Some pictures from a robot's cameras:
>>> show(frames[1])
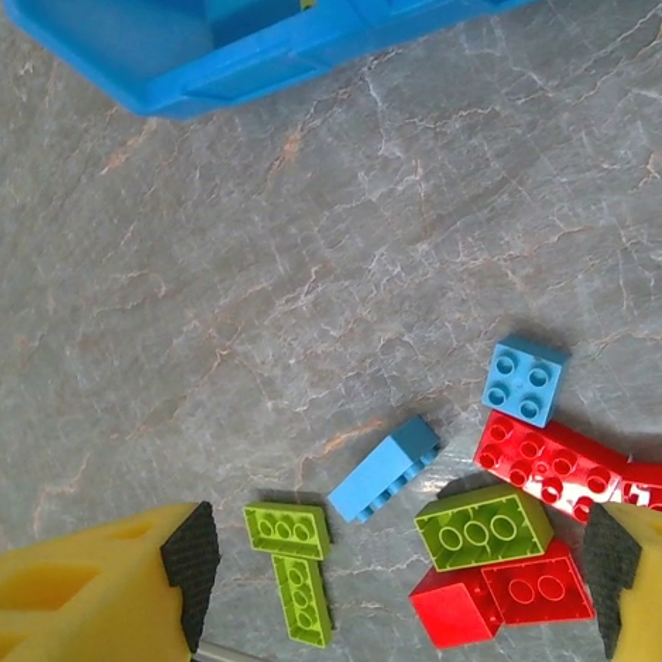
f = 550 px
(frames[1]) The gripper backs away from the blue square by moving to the left.
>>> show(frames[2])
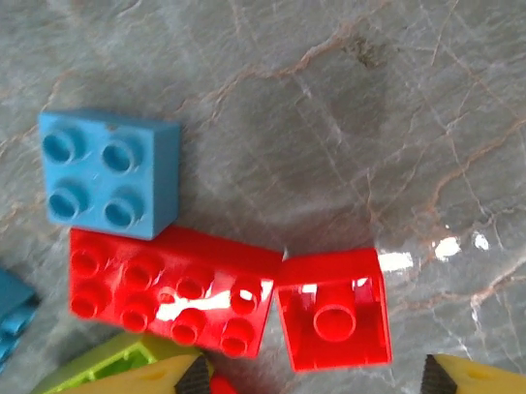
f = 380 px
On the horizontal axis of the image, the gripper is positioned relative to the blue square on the right.
